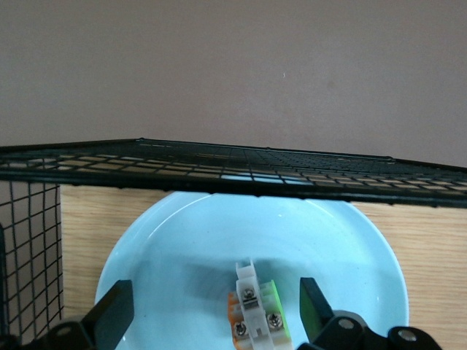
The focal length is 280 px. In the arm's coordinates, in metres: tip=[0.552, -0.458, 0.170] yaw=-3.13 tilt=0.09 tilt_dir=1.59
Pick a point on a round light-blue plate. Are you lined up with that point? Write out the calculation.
Round light-blue plate: at (179, 253)
Spot straight below the gripper: (219, 270)
Gap right in the picture: about -0.025 m
Gap up in the picture: about 0.014 m
Picture right, in the arm's axes = (cos(yaw), sin(yaw)) = (cos(-3.13), sin(-3.13)) = (-1.000, -0.012)
Picture up, in the arm's axes = (-sin(yaw), cos(yaw)) = (0.012, -1.000)
Move = gap right * picture right + gap up * picture up = -0.025 * (-1.000, -0.012) + 0.014 * (0.012, -1.000) = (0.025, -0.014) m
Goal = tip + move = (0.552, -0.458) + (0.025, -0.014) = (0.577, -0.472) m
Length of the move = sqrt(0.025^2 + (-0.014)^2) = 0.029 m
Lined up (within 0.02 m)? 0.029 >= 0.02, so no
